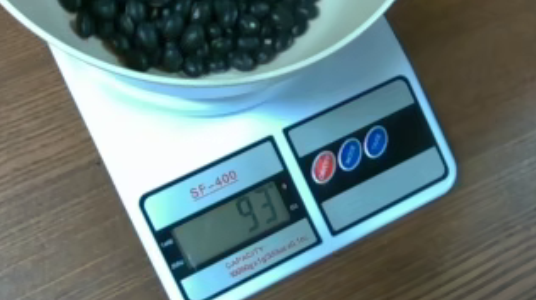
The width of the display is 2 cm.
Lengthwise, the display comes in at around 5 cm.
